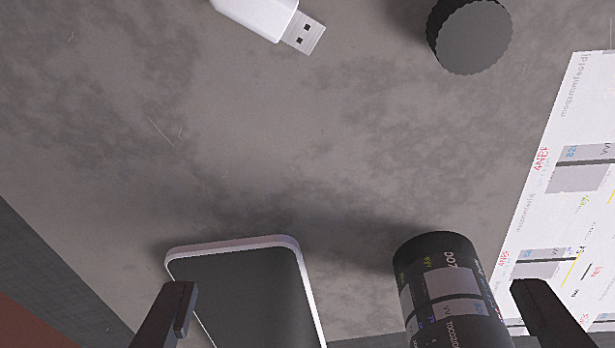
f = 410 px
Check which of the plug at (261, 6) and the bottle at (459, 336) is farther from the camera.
the bottle
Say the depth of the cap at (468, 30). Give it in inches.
5 inches
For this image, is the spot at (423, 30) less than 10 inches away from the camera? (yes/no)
yes
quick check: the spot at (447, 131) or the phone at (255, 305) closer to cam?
the spot at (447, 131)
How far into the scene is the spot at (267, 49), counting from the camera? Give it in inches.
6 inches
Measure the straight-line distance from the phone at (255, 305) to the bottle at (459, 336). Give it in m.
0.12 meters
